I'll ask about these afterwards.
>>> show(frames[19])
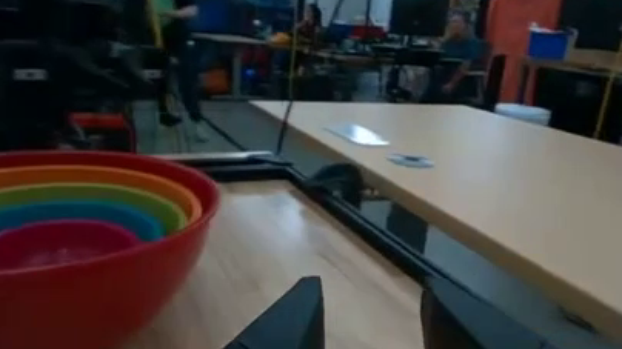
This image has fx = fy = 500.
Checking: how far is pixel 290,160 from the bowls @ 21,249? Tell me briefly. About 47.0 cm.
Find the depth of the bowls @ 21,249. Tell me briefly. About 40.2 cm from the camera.
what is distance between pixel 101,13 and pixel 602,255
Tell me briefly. Straight line: 59.7 cm.
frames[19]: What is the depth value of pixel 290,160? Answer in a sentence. I'd estimate 81.9 cm.
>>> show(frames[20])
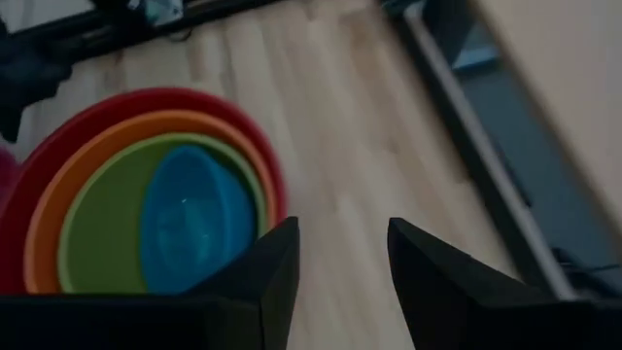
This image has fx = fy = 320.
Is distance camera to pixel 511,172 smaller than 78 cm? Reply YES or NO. YES.
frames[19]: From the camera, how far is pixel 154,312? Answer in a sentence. That's 35.0 cm.
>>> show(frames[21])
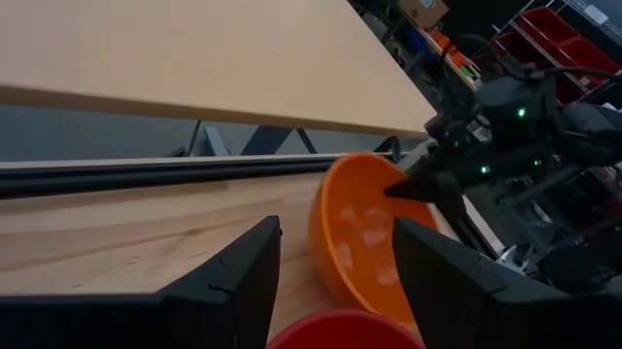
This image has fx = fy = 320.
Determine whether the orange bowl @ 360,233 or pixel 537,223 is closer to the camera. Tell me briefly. The orange bowl @ 360,233.
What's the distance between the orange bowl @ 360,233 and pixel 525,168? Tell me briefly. Estimated: 22.7 cm.
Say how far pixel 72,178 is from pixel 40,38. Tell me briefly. Best guess: 17.8 cm.
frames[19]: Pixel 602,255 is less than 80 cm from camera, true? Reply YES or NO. YES.
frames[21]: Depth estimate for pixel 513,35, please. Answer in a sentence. The depth is 335.7 cm.
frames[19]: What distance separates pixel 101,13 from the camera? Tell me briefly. Depth: 56.5 cm.
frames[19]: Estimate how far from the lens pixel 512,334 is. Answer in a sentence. That's 7.5 cm.
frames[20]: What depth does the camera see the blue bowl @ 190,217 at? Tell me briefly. Around 31.5 cm.
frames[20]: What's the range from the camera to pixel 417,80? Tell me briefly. 41.2 cm from the camera.
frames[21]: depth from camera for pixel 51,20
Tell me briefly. Around 37.3 cm.
